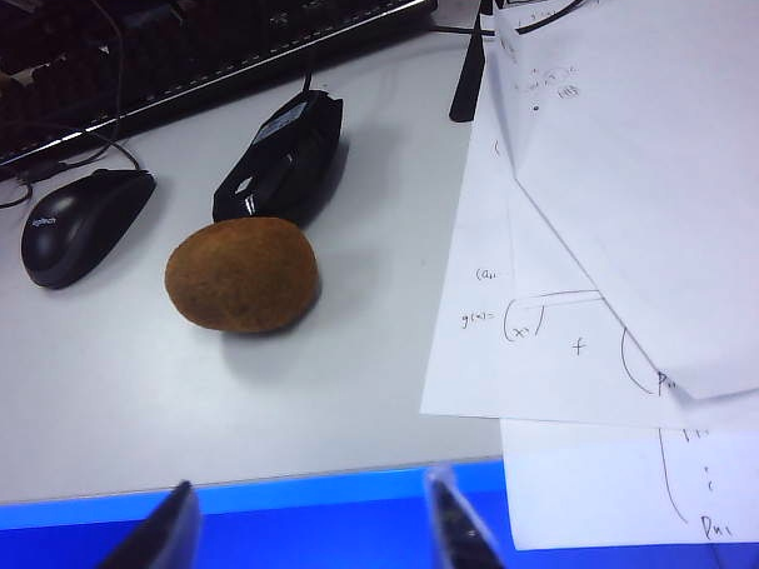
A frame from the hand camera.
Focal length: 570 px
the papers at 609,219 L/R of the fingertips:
Right.
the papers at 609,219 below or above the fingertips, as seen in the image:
Above.
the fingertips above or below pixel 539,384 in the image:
Below.
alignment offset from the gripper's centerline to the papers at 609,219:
12.0 cm to the right, 3.9 cm down.
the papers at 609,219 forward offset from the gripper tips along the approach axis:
18.1 cm.
